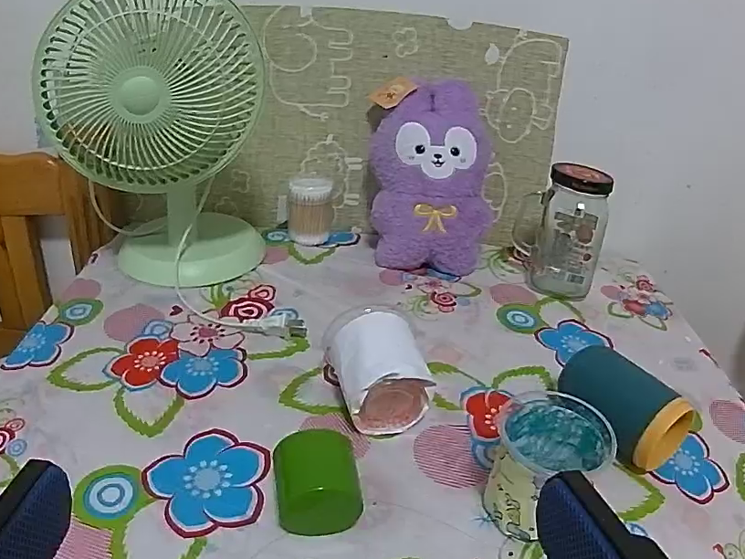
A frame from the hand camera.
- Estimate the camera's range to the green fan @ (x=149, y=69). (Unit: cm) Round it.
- 44 cm
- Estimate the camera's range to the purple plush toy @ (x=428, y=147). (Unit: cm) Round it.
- 59 cm
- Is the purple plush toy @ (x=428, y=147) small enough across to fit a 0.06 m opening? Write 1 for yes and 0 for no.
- 0
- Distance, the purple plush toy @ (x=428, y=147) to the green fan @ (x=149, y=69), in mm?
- 313 mm
